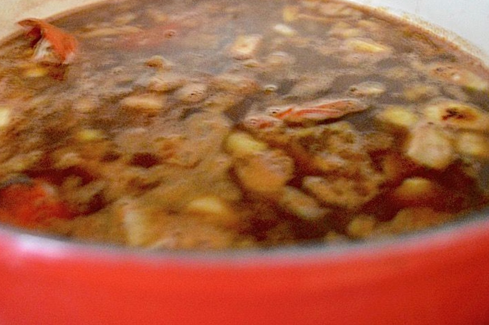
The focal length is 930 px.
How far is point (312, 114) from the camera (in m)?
0.355
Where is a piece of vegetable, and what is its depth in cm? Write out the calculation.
Pixel: (429, 146)
Endpoints: (409, 133), (453, 161)
Size in the image = sqrt((453 - 409)^2 + (161 - 133)^2) = 52 px
Real size ≈ 1.9 cm
Depth = focal length * real size / size in the image = 930 * 1.9 / 52 = 34.0 cm
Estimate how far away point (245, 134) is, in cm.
34.6
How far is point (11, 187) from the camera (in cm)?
32.4
